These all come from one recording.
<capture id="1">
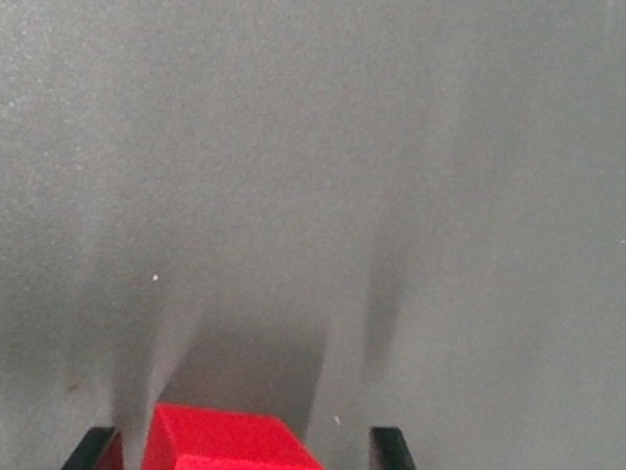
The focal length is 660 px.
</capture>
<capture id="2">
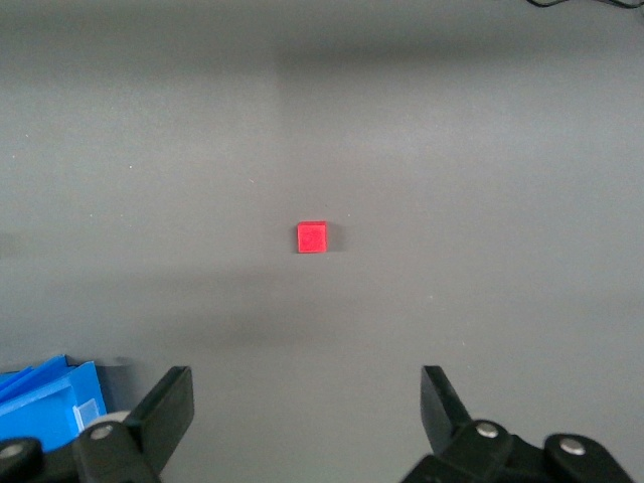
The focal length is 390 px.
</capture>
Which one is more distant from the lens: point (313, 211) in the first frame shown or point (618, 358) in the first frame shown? point (618, 358) in the first frame shown
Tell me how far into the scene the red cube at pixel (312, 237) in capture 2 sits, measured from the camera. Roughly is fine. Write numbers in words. fifty-three centimetres
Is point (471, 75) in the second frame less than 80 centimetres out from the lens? yes
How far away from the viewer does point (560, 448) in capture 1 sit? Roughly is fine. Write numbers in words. twenty-two centimetres
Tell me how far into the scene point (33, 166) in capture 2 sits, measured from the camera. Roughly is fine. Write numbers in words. fifty-four centimetres
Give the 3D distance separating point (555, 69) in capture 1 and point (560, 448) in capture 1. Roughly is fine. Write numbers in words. twelve centimetres
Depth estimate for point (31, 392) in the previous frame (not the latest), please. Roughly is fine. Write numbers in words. sixteen centimetres
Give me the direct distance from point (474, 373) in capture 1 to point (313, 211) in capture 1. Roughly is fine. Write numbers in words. seven centimetres
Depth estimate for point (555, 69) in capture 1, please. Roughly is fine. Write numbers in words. twenty-one centimetres
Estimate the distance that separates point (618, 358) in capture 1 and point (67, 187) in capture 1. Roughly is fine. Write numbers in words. eighteen centimetres
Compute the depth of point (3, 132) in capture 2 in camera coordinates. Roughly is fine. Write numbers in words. fifty-four centimetres
